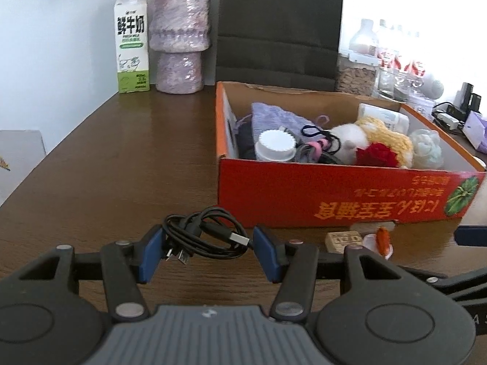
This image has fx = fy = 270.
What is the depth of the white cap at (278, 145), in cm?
27.0
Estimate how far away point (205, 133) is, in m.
0.403
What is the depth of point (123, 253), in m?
0.096
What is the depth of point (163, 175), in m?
0.307
